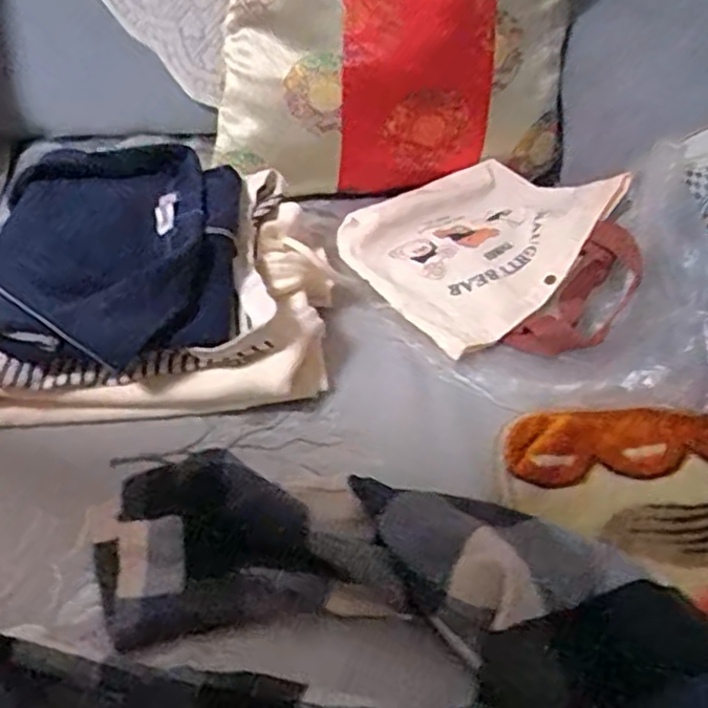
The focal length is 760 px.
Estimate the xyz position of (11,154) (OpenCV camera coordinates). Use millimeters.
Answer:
(-443, -257, 962)

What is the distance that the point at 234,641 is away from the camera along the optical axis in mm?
490

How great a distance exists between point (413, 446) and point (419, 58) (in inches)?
18.10

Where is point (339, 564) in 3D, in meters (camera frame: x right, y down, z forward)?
(-0.010, 0.142, 0.514)

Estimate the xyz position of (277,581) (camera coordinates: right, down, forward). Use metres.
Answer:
(-0.052, 0.154, 0.513)

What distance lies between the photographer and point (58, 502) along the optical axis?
58.3 cm

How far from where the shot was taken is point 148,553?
1.767 feet

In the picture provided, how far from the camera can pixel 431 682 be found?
1.491 ft

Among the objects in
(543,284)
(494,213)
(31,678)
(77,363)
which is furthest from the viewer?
(494,213)

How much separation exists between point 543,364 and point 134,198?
401mm

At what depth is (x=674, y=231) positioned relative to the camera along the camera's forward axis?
663mm

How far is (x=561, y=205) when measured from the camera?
82.1cm

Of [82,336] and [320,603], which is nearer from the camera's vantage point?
[320,603]

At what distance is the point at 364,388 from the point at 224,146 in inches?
15.45

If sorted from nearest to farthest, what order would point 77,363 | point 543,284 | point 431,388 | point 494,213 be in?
1. point 77,363
2. point 431,388
3. point 543,284
4. point 494,213

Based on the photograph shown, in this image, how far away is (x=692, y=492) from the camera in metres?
0.580

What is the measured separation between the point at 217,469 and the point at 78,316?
168 millimetres

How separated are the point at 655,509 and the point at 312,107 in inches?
22.17

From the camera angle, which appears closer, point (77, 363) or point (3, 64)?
point (77, 363)

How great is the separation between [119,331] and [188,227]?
0.114 metres

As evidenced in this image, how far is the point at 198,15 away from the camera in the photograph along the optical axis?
3.053 feet

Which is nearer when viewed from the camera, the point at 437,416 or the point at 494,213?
the point at 437,416

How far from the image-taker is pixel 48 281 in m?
0.619
